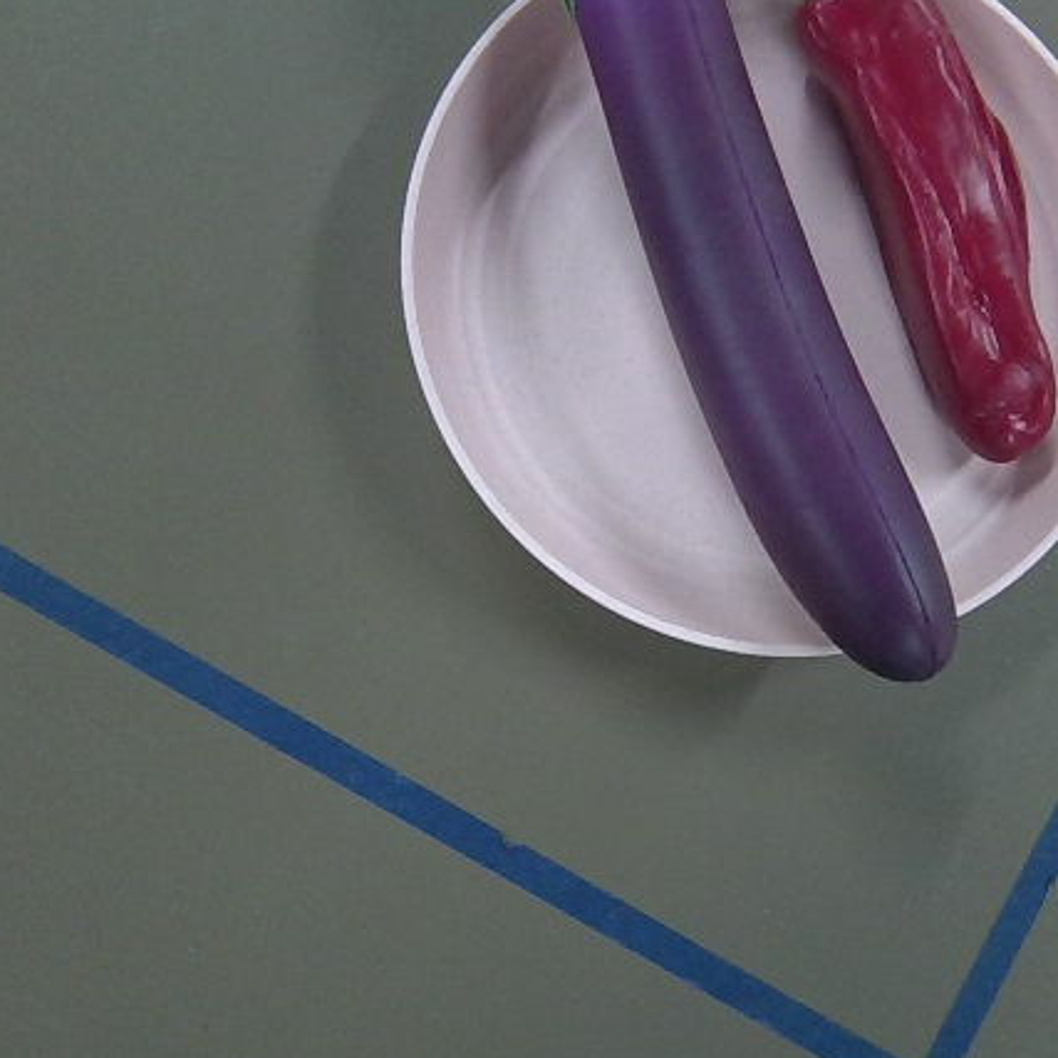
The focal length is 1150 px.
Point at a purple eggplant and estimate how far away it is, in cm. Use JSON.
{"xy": [808, 457], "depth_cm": 27.1}
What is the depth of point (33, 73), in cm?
30.7
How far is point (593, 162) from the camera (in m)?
0.318
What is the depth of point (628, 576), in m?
0.298
